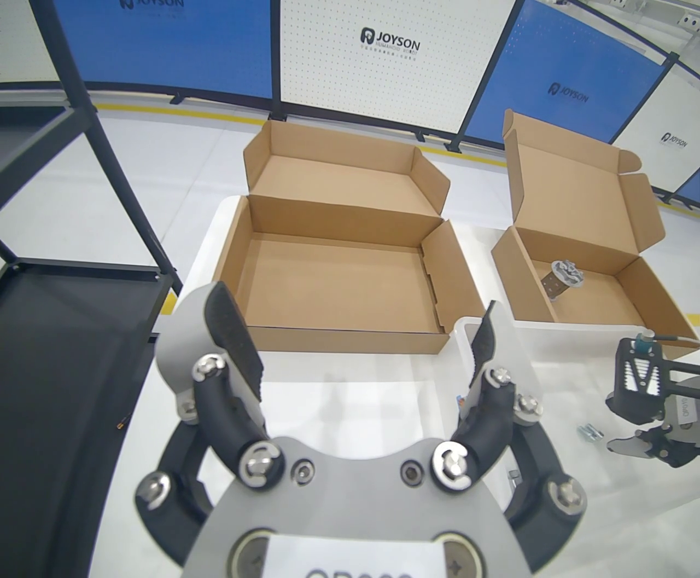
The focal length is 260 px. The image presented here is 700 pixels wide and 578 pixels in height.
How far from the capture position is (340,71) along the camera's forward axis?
158.7 centimetres

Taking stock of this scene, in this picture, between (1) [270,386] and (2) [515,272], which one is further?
(2) [515,272]

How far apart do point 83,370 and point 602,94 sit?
123.98 inches

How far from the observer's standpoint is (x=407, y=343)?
0.32m

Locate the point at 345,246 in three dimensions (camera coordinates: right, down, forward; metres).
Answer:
(-0.004, -0.076, 0.448)

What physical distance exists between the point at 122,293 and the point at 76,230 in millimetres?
958

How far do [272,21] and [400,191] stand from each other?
5.719ft

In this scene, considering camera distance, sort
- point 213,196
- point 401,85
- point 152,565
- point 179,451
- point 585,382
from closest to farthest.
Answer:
point 179,451
point 152,565
point 585,382
point 213,196
point 401,85

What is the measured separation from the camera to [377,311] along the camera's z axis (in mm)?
382

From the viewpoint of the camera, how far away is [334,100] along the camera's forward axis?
1.73 meters

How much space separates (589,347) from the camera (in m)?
0.35

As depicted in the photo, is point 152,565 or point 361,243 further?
point 361,243

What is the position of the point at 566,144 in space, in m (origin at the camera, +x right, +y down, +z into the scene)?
(0.453, -0.305, 0.513)

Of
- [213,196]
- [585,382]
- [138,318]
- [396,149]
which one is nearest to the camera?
[585,382]

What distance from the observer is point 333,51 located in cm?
150.6

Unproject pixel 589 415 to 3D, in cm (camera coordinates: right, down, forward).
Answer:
(34.0, 17.6, 34.5)

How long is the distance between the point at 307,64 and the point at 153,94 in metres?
1.27

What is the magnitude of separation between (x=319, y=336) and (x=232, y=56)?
6.920 feet

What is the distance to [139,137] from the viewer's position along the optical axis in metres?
1.52

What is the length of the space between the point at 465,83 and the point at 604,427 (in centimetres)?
210.5

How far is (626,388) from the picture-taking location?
0.701ft

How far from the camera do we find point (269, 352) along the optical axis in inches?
12.34

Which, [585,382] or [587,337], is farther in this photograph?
[585,382]
